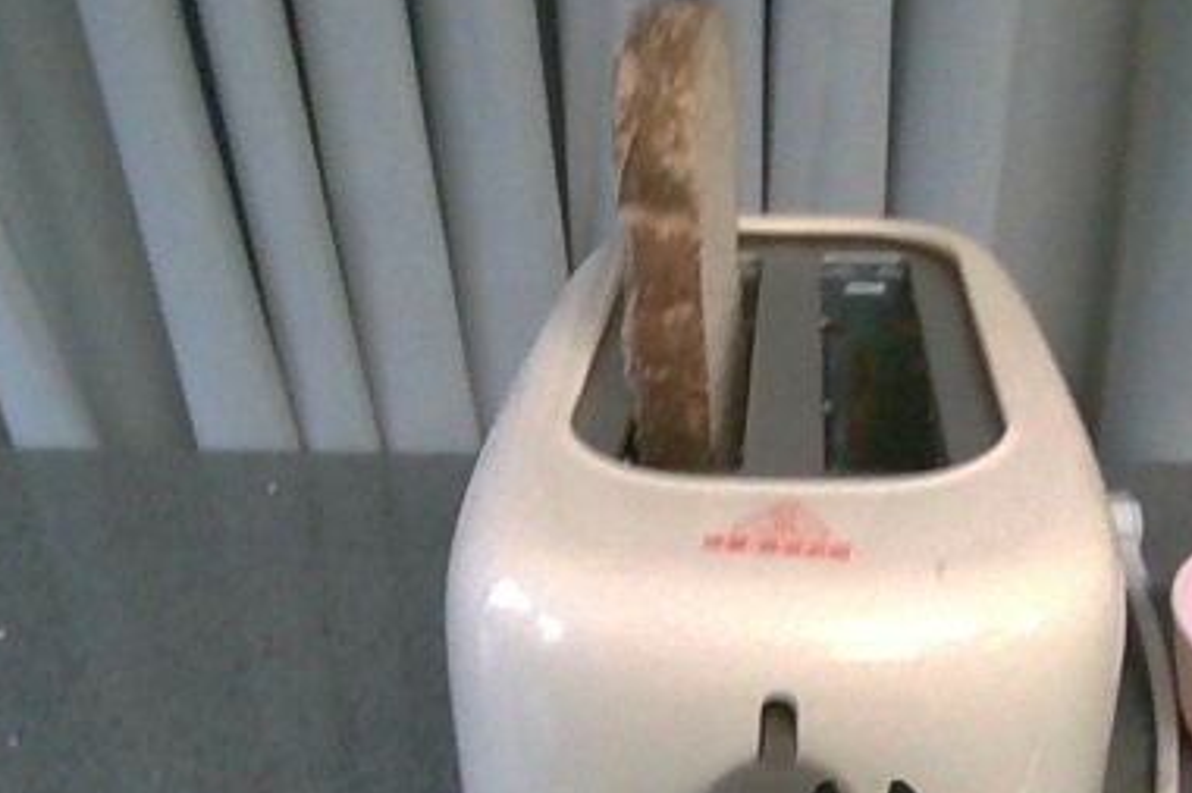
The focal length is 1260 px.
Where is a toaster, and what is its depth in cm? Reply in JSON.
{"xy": [883, 600], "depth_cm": 19.7}
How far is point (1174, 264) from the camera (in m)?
0.54
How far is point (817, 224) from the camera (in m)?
0.37
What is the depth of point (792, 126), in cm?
49.9
